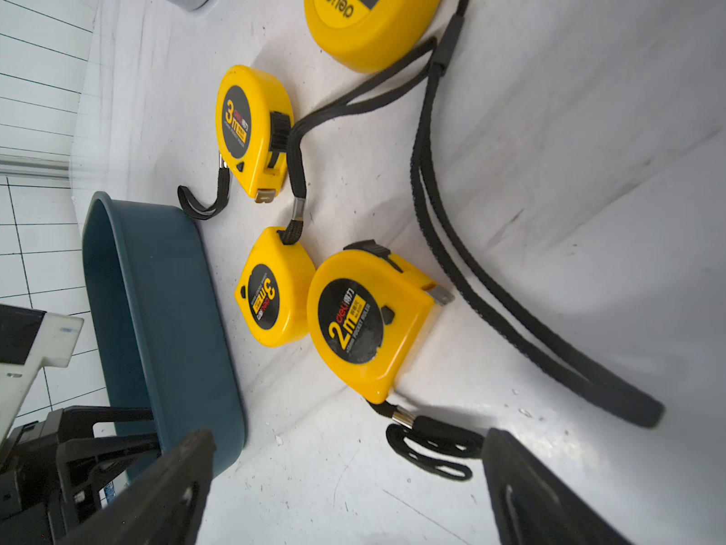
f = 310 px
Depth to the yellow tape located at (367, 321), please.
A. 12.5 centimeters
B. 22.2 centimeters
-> A
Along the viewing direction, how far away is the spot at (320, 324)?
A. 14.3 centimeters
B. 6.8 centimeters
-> A
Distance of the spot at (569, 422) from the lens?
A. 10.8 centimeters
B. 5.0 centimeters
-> A
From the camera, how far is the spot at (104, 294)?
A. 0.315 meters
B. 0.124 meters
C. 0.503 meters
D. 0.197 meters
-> A
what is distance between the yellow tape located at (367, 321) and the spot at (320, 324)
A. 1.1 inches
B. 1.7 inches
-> A
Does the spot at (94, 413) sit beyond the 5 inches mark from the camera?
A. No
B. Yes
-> B
